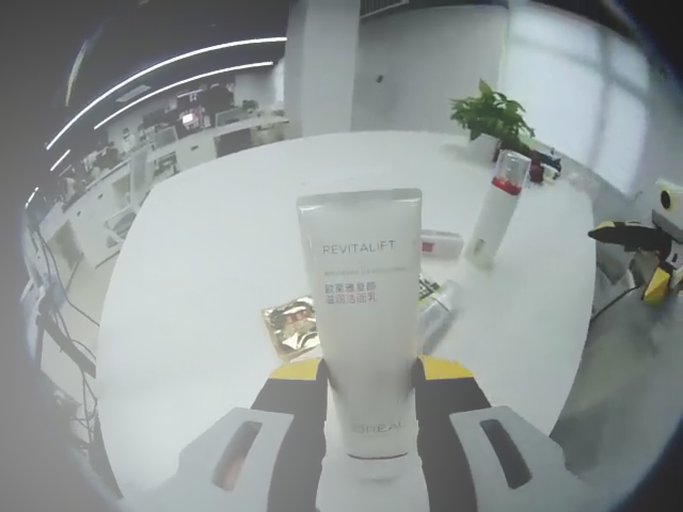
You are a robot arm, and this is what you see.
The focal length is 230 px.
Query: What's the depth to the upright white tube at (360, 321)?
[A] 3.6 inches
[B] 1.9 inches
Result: A
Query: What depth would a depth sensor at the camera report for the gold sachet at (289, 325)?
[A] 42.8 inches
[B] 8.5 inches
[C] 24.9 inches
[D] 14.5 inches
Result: B
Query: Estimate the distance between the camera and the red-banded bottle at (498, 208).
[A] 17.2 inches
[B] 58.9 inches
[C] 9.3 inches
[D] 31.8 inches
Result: C
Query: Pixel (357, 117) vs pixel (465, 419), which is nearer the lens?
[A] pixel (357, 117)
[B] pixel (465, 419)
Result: B
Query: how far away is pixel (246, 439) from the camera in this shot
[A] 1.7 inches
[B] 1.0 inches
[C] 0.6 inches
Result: A
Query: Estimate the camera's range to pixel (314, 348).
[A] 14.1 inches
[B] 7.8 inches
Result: B
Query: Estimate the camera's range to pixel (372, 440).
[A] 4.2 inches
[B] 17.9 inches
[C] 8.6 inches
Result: A
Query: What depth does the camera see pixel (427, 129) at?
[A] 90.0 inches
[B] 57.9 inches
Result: A
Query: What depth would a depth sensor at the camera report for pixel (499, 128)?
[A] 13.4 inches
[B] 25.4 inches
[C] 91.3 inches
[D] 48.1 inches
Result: B
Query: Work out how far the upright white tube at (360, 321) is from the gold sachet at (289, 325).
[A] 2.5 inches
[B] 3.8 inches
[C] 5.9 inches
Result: C
